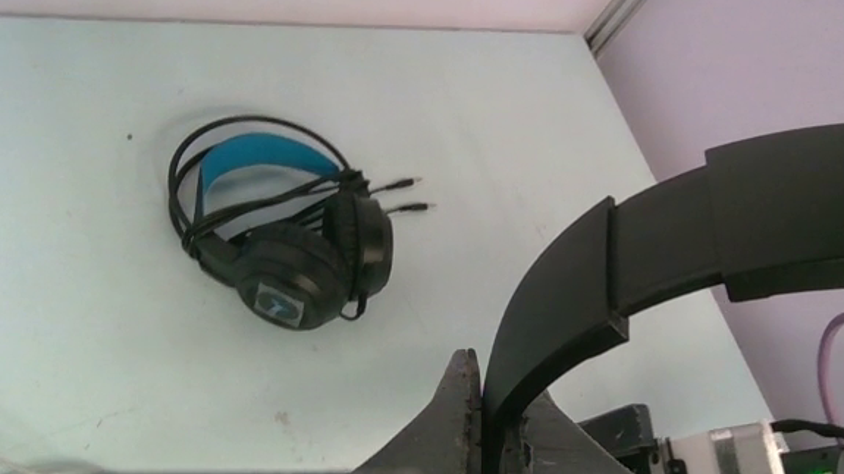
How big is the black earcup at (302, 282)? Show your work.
Actual size ≈ 9.4 cm
Opposite edges: (240, 251), (343, 303)
Size in the image = √((343 - 240)² + (303 - 251)²) = 115 px
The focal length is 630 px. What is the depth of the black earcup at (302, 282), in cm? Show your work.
Distance = focal length × actual size / size in the image = 630 × 9.4 / 115 = 51.5 cm
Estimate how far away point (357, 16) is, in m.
0.764
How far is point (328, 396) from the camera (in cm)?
58.1
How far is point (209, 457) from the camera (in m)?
0.516
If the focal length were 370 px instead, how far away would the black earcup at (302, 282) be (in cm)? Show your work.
Distance = focal length × actual size / size in the image = 370 × 9.4 / 115 = 30.2 cm
